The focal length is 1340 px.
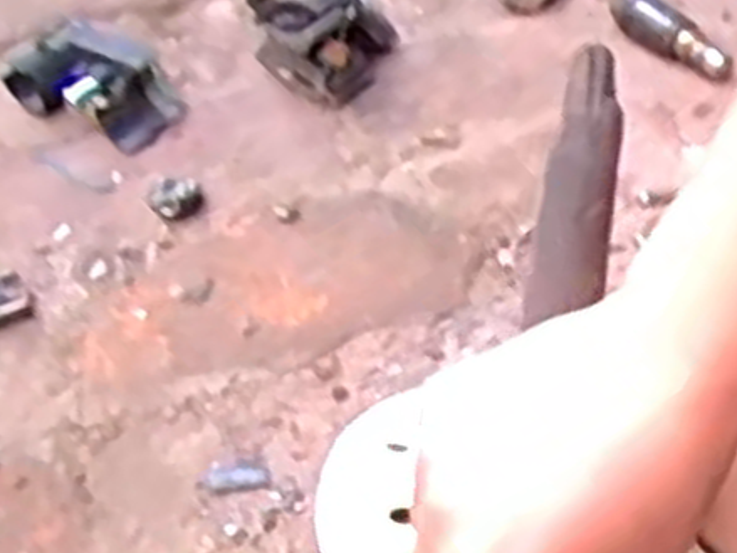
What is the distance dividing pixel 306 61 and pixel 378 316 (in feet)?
0.585

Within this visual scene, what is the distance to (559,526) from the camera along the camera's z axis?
0.349 metres

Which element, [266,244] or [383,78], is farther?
[383,78]

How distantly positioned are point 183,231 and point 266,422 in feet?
0.453

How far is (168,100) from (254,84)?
51 millimetres

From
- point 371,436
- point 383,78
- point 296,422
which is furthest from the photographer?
point 383,78

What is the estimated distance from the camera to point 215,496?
1.919 feet

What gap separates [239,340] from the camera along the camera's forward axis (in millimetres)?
647

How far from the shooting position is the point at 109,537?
22.78 inches

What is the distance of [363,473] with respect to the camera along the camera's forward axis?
0.498 m

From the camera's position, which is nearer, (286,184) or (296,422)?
(296,422)

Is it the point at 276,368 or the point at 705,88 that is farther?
the point at 705,88

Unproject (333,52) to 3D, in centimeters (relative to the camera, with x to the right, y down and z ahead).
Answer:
(-1.8, -11.9, 73.4)

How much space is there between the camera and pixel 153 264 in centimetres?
69.5

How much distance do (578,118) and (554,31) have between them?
15.16 inches

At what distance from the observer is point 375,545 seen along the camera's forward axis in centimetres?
49.4

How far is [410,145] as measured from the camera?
28.74 inches

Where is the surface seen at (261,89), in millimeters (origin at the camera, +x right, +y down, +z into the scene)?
(-60, -105, 778)

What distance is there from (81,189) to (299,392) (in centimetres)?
20.5

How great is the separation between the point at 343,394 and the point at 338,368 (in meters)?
0.014

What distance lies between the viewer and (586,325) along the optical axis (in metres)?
0.381

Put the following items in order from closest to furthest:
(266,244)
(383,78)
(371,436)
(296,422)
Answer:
1. (371,436)
2. (296,422)
3. (266,244)
4. (383,78)

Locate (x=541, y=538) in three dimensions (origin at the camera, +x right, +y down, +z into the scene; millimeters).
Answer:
(45, 69, 348)
